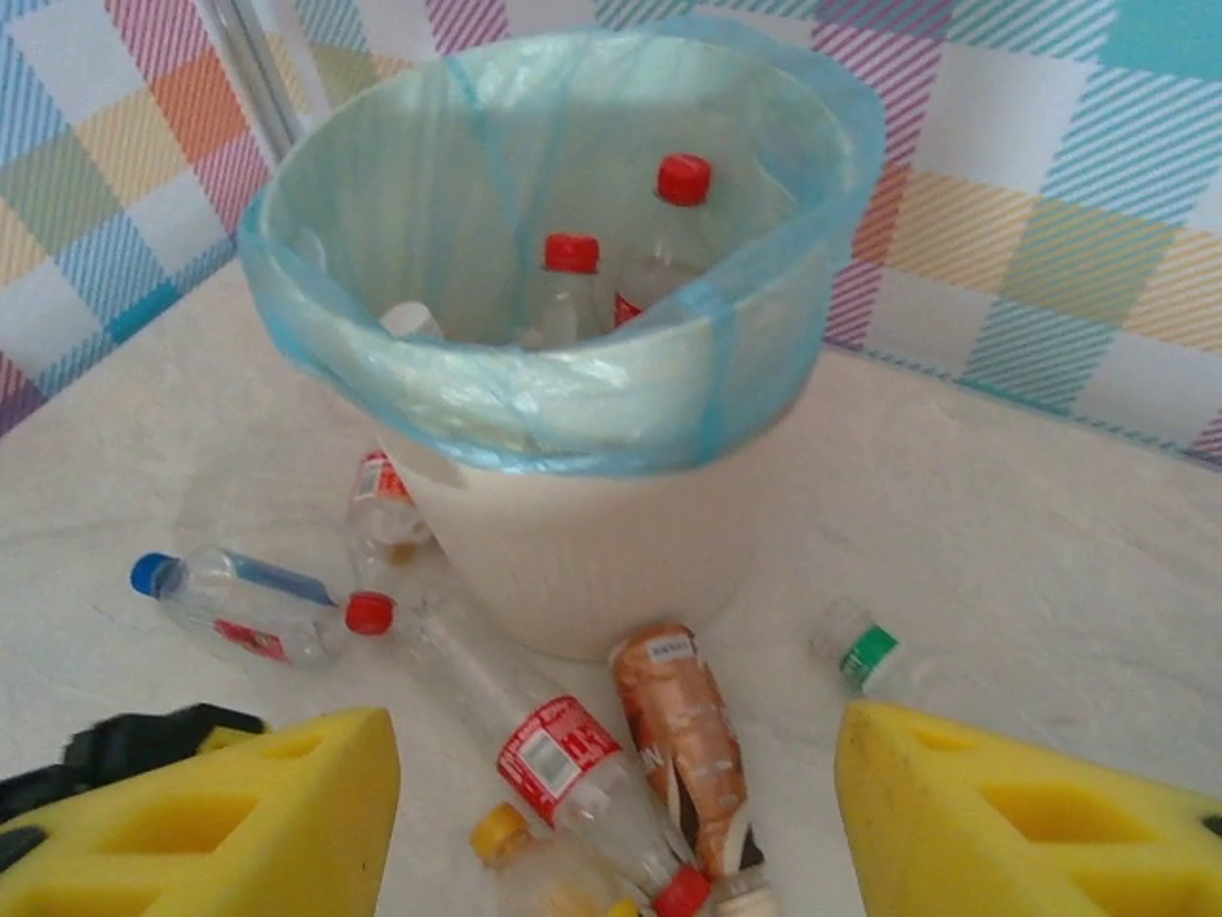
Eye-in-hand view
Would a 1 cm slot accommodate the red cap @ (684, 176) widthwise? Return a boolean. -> false
